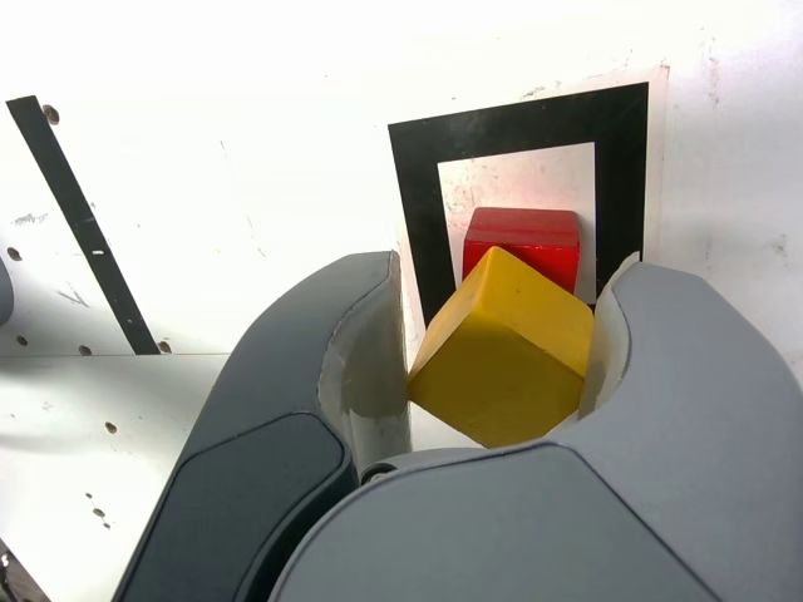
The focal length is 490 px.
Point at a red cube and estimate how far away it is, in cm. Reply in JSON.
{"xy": [542, 237], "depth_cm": 17.4}
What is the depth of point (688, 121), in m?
0.18
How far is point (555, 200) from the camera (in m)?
0.20
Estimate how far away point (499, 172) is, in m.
0.20
